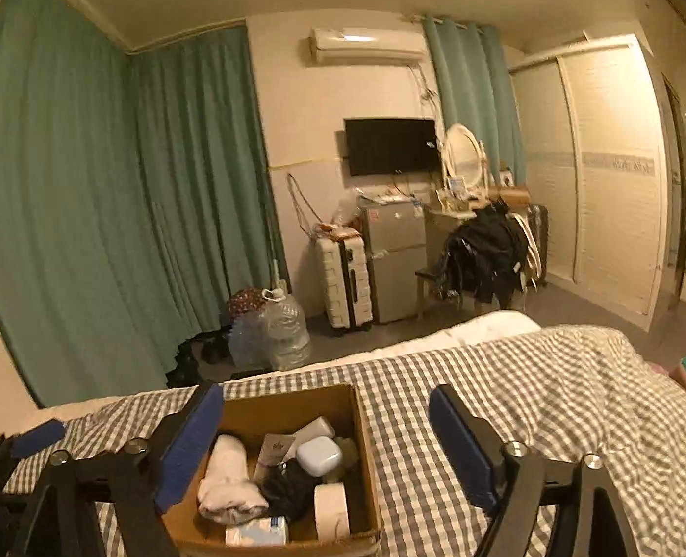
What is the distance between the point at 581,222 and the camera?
1806mm

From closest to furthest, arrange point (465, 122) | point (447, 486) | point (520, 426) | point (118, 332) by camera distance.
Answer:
point (447, 486), point (520, 426), point (118, 332), point (465, 122)

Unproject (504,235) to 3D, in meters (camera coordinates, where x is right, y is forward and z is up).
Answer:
(0.694, 1.164, 0.197)

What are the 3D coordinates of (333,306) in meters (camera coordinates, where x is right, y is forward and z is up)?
(-0.058, 1.879, -0.175)

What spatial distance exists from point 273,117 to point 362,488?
2168 millimetres

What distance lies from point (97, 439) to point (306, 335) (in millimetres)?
1431

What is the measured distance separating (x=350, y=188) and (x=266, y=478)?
79.82 inches

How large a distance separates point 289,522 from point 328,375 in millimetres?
262

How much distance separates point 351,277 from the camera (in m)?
1.837

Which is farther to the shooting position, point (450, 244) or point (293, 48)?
point (293, 48)

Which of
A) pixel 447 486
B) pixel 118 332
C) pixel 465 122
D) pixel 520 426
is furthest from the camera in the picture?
pixel 465 122

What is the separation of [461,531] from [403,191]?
2.185m

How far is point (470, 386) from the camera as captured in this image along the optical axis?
43.4 cm

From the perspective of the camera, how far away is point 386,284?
194.3 cm

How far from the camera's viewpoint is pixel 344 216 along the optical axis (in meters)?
2.032

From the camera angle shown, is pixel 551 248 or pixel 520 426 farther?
pixel 551 248

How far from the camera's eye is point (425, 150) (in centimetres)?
208.9

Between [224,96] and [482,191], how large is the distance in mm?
2058

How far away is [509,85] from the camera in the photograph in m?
2.035

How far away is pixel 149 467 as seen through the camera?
6.2cm

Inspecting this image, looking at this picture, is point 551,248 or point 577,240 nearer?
point 577,240

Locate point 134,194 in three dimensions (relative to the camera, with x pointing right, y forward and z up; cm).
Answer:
(-135.7, 159.7, 58.5)

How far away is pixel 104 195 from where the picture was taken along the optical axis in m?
1.171
